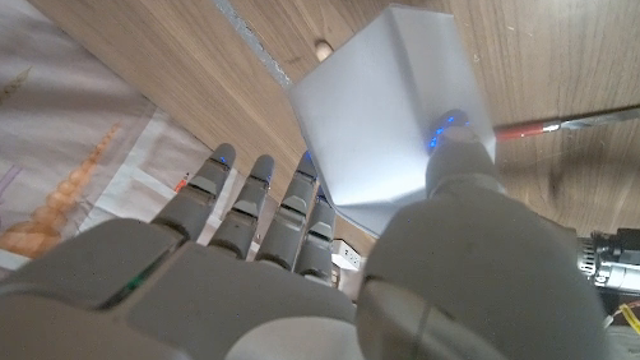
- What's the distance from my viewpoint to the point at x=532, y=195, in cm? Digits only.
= 44.8
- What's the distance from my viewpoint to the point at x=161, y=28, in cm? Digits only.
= 34.5
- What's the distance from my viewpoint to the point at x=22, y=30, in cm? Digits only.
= 35.4
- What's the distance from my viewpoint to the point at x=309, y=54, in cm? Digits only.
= 32.9
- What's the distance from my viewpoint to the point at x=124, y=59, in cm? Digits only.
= 40.3
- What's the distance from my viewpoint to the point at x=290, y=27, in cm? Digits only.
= 30.7
